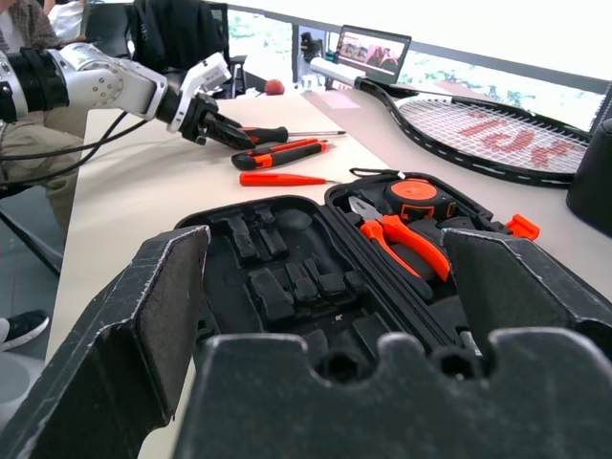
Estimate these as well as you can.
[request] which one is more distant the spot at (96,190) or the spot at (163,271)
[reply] I think the spot at (96,190).
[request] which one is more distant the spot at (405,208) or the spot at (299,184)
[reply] I think the spot at (299,184).
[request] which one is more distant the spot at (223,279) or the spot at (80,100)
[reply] I think the spot at (80,100).
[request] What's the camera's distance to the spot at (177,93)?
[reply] That's 47.4 cm.
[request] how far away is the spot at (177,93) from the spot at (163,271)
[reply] The distance is about 45.9 cm.
